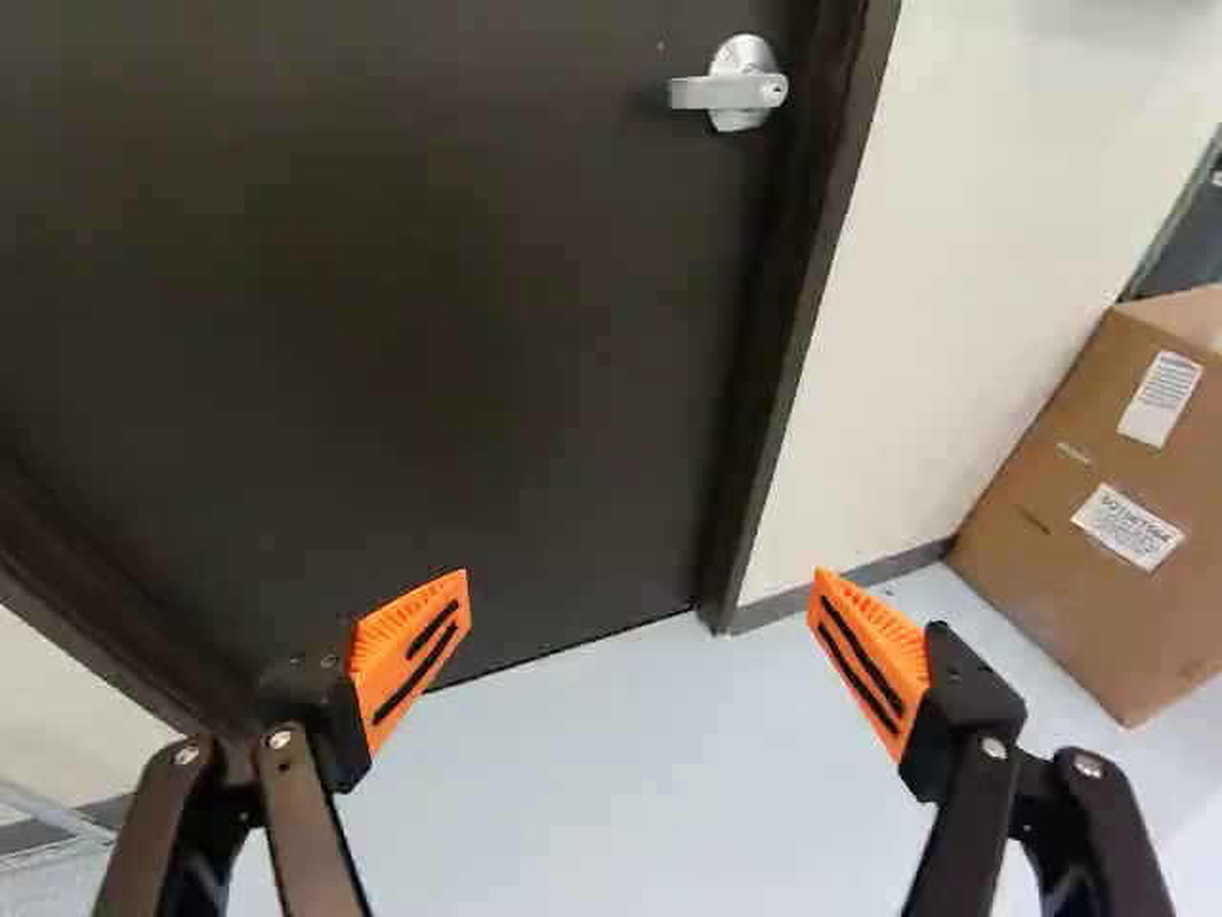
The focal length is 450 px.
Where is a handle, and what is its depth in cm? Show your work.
Location: (736, 86)
Endpoints: (710, 63), (755, 127)
Apparent span = √((755 − 710)² + (127 − 63)²) = 78 px
True span ≈ 7.8 cm
Depth = focal length × true span ÷ apparent span = 450 × 7.8 ÷ 78 = 45.0 cm
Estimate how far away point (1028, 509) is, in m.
1.001
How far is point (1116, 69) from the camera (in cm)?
50.5
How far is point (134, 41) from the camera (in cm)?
32.7
